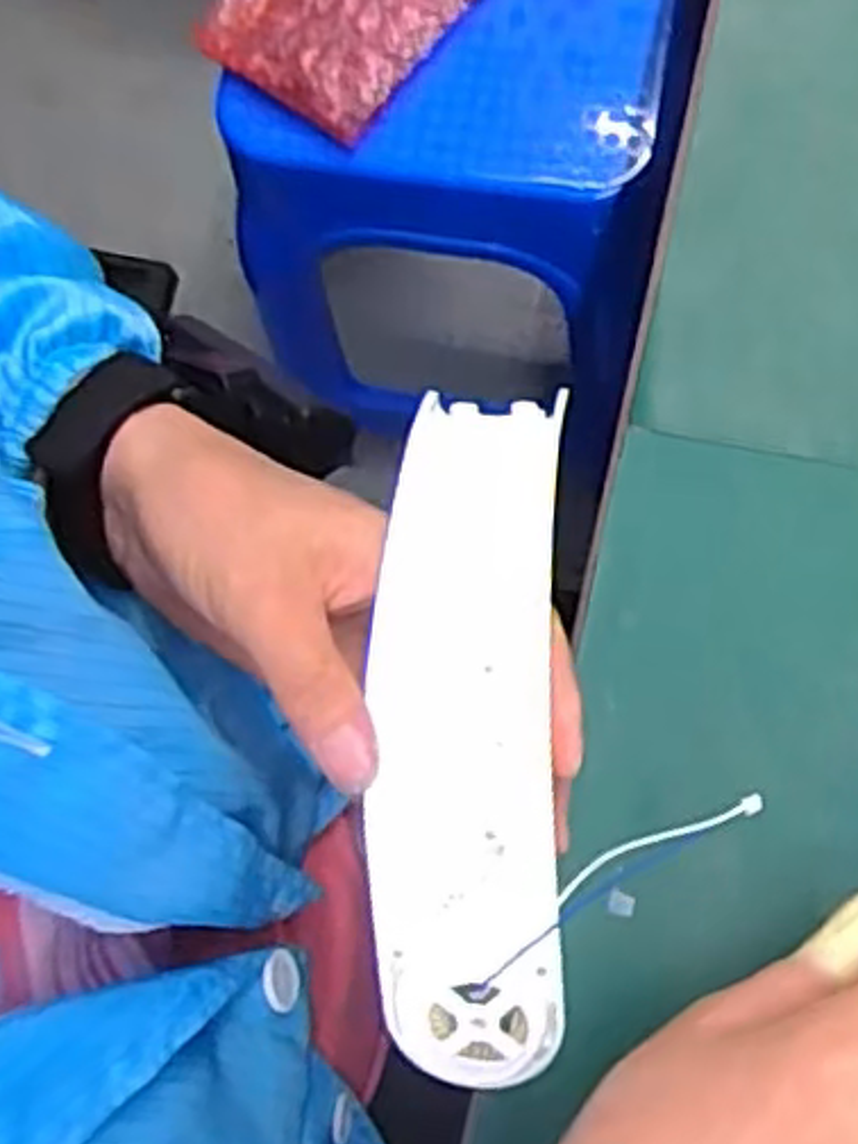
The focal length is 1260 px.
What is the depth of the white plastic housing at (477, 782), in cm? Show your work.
Edge pixels: (464, 403), (460, 1086)
Physical size ≈ 19.4 cm
Size in pixels = √((464 - 460)² + (1086 - 403)²) = 683 px
Depth = focal length × physical size / size in pixels = 1260 × 19.4 / 683 = 35.8 cm
